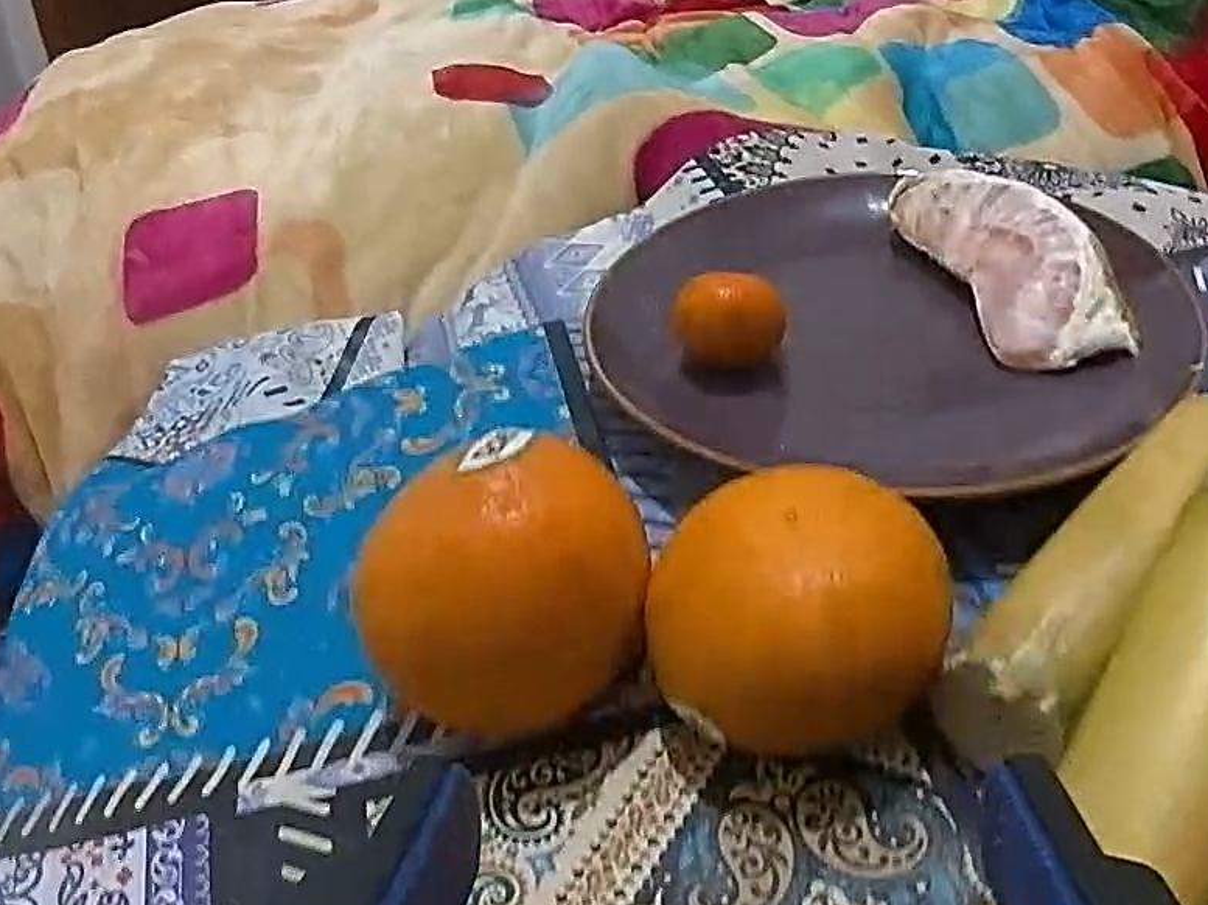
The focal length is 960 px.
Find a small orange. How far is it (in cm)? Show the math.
Location: (726, 314)
Endpoints: (670, 321), (785, 321)
Size in pixels = 785 - 670 = 115 px
Real size ≈ 3.4 cm
Distance = focal length × real size / size in pixels = 960 × 3.4 / 115 = 28.4 cm
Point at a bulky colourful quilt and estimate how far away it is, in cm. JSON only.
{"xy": [207, 174], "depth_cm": 50.7}
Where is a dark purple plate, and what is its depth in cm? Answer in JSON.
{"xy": [882, 378], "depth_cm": 28.4}
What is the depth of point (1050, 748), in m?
0.170
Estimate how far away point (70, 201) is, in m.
0.494
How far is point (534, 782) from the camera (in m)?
0.198
